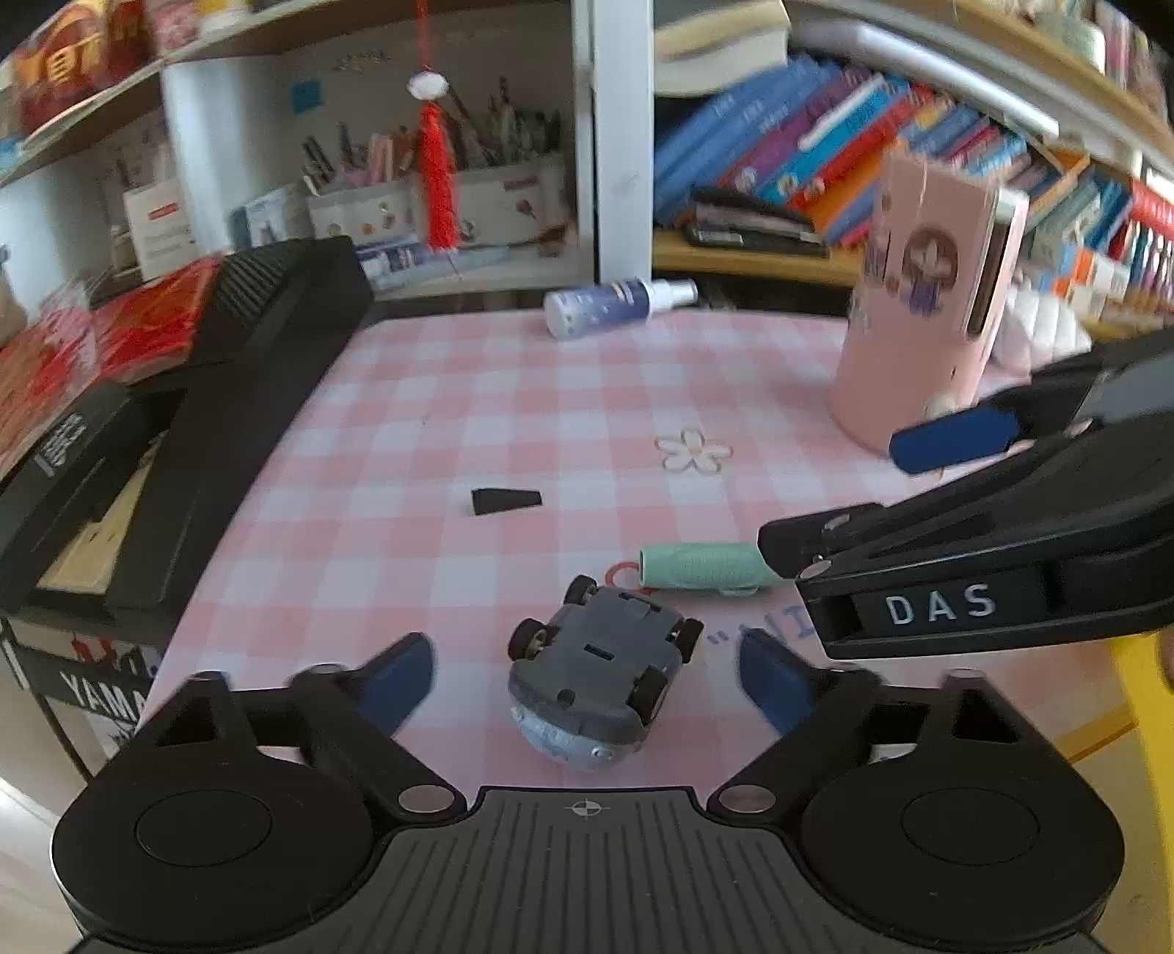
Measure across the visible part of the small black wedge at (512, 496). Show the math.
Actual size ≈ 3.3 cm
Edge pixels: (471, 503), (540, 492)
Size in pixels = sqrt((540 - 471)^2 + (503 - 492)^2) = 70 px
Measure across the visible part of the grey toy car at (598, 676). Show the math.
Actual size ≈ 4.5 cm
Edge pixels: (511, 637), (661, 705)
Size in pixels = sqrt((661 - 511)^2 + (705 - 637)^2) = 165 px
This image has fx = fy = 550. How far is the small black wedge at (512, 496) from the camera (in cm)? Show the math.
Depth = focal length * actual size / size in pixels = 550 * 3.3 / 70 = 25.9 cm
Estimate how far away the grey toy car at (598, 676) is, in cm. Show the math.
Depth = focal length * actual size / size in pixels = 550 * 4.5 / 165 = 15.0 cm
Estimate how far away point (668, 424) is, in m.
0.30
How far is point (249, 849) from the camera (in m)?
0.04
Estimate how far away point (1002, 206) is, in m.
0.17
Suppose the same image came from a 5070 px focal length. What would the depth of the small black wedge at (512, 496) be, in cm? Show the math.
Depth = focal length * actual size / size in pixels = 5070 * 3.3 / 70 = 239.0 cm
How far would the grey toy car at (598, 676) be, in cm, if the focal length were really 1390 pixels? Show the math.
Depth = focal length * actual size / size in pixels = 1390 * 4.5 / 165 = 37.9 cm
